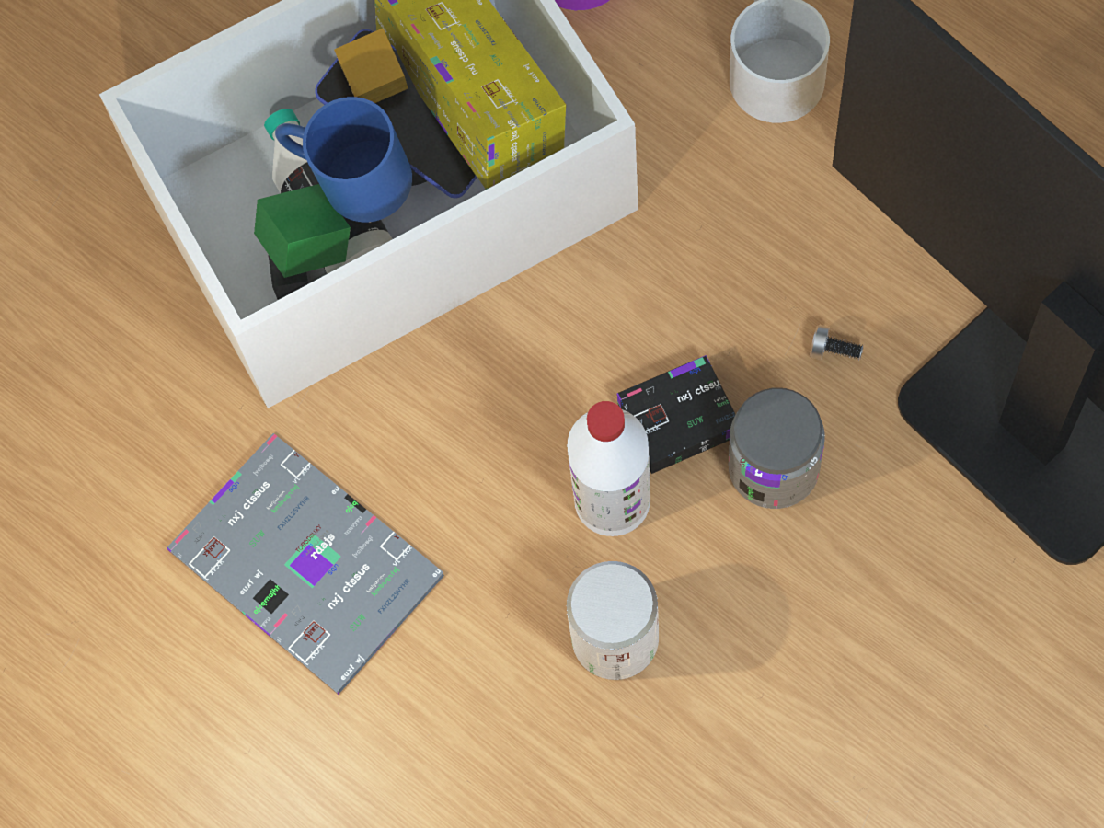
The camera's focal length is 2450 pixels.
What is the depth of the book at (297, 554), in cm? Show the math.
Actual size ≈ 20.1 cm
Edges: (221, 489), (391, 634)
Size in pixels = √((391 − 221)² + (634 − 489)²) = 223 px
Depth = focal length × actual size / size in pixels = 2450 × 20.1 / 223 = 220.8 cm
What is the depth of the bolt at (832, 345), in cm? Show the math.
Actual size ≈ 4.5 cm
Edges: (812, 340), (861, 352)
Size in pixels = √((861 − 812)² + (352 − 340)²) = 50 px
Depth = focal length × actual size / size in pixels = 2450 × 4.5 / 50 = 220.5 cm
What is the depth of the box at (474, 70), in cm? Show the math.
Actual size ≈ 10.1 cm
Edges: (426, 104), (518, 40)
Size in pixels = √((518 − 426)² + (104 − 40)²) = 112 px
Depth = focal length × actual size / size in pixels = 2450 × 10.1 / 112 = 220.9 cm
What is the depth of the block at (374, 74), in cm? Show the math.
Actual size ≈ 5.5 cm
Edges: (358, 38), (384, 97)
Size in pixels = √((384 − 358)² + (97 − 38)²) = 64 px
Depth = focal length × actual size / size in pixels = 2450 × 5.5 / 64 = 210.5 cm
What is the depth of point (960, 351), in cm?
215.4
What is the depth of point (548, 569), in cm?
211.4
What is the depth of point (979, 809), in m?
2.025
